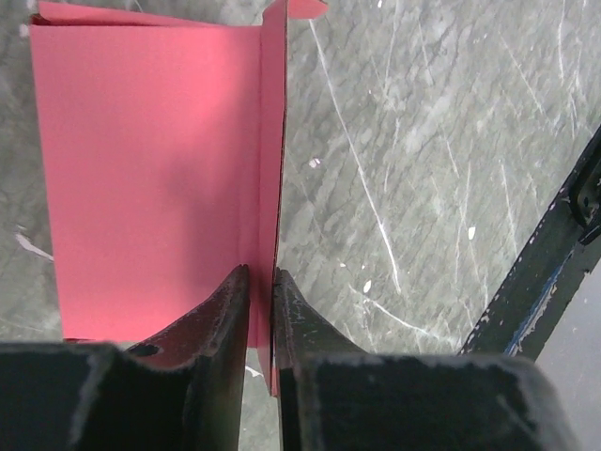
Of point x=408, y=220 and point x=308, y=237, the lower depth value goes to point x=308, y=237.
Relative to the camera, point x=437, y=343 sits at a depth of 33.1 centimeters.
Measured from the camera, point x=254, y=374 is 24.2 centimeters away.
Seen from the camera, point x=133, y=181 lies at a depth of 14.1 centimeters.
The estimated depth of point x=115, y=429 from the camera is 3.6 centimeters.
